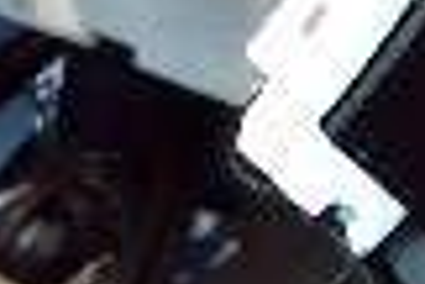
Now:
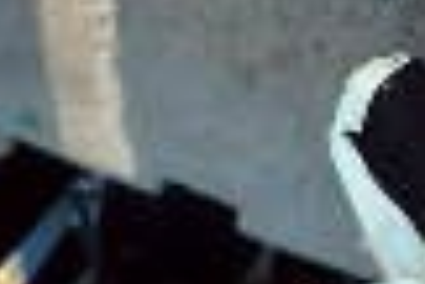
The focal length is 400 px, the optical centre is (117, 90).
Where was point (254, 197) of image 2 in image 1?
[139, 37]
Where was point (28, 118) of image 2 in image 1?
[18, 2]
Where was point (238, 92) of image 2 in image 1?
out of view
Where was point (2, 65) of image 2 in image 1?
out of view
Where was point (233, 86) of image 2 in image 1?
out of view
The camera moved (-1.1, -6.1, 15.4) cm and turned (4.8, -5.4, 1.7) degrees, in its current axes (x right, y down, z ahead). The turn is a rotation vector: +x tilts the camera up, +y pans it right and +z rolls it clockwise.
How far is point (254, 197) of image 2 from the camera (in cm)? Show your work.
Same point in image 1: (139, 37)
Lens distortion: too large to triangulate
Depth by eye ≈ 15.9 cm
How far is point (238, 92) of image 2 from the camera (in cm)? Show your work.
Same point in image 1: out of view, so can't triangulate
Depth by eye ≈ 13.7 cm
